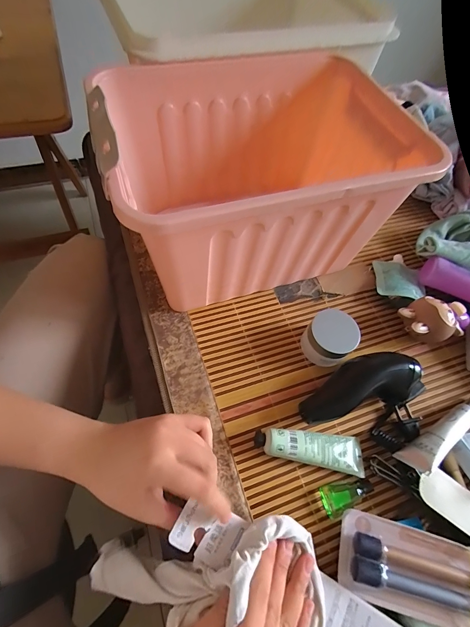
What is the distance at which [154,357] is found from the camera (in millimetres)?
336

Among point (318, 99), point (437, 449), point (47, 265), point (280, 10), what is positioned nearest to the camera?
point (437, 449)

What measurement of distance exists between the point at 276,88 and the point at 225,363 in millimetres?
322

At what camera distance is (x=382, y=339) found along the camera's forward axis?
14.83 inches

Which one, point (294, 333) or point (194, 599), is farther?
point (294, 333)

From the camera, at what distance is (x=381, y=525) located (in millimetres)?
274

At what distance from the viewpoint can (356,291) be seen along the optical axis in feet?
1.330

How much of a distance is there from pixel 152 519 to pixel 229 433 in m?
0.098

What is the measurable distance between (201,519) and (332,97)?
46.9cm

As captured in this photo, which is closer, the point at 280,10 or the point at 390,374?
the point at 390,374

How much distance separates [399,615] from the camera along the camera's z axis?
24.4 cm

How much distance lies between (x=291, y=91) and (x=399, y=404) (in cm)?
37.9

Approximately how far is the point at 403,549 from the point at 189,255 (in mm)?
316

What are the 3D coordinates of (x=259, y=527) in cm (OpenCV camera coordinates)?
(2.0, 17.6, 25.0)

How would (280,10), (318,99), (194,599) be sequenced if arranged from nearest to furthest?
(194,599)
(318,99)
(280,10)

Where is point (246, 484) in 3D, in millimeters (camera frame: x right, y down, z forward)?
(11, 165, 292)

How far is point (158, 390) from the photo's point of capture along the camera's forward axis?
32.5 centimetres

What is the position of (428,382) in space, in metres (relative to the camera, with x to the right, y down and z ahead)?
(0.225, 0.080, 0.352)

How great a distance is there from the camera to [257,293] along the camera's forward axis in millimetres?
388

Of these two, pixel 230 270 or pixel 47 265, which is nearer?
pixel 230 270

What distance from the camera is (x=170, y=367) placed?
1.086 feet

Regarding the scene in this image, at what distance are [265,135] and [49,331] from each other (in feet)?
1.218

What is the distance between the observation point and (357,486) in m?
0.297
